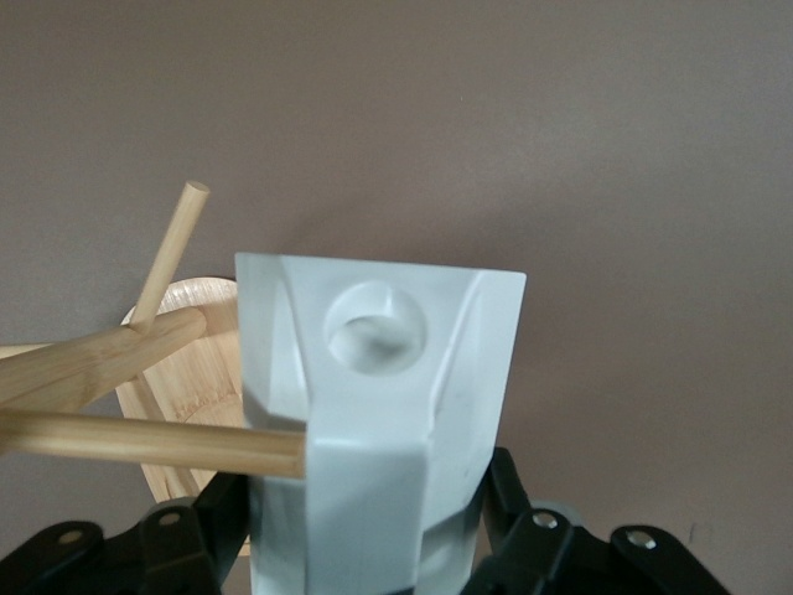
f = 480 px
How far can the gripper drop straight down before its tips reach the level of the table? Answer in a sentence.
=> The tips are 226 millimeters up.
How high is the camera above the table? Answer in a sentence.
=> The camera is at 385 millimeters.
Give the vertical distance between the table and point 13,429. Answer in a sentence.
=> It's 261 millimeters up.
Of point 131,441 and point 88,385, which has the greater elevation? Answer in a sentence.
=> It's point 131,441.
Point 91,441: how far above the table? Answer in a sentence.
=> It's 270 millimeters up.
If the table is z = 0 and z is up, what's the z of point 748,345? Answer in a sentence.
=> It's 0 millimeters up.
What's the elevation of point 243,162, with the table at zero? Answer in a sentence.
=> Its height is 0 millimeters.
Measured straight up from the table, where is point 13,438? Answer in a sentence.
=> It's 262 millimeters up.
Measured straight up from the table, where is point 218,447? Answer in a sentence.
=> It's 280 millimeters up.
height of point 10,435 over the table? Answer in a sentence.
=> Its height is 261 millimeters.
